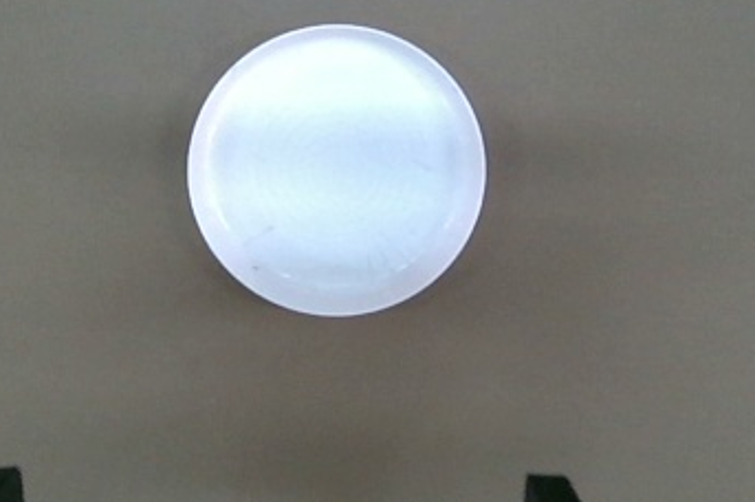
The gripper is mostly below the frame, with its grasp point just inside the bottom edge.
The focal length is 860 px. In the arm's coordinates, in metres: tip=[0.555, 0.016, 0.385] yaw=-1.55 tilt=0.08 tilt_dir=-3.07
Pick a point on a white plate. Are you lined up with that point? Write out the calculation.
White plate: pixel (335, 170)
Going straight down, the gripper lands at: (312, 163)
Gap right in the picture ≈ 0.015 m
Gap up in the picture ≈ -0.004 m
Picture right, in the arm's axes = (cos(yaw), sin(yaw)) = (cos(-1.55), sin(-1.55)) = (0.021, -1.000)
Picture up, in the arm's axes = (-sin(yaw), cos(yaw)) = (1.000, 0.021)
Move = gap right × picture right + gap up × picture up = 0.015 × (0.021, -1.000) + (-0.004) × (1.000, 0.021) = (-0.004, -0.015) m
Goal = tip + move = (0.555, 0.016) + (-0.004, -0.015) = (0.551, 0.001) m
Length of the move = √((-0.004)² + (-0.015)²) = 0.016 m
Lined up (within 0.02 m)? 0.016 < 0.02, so yes
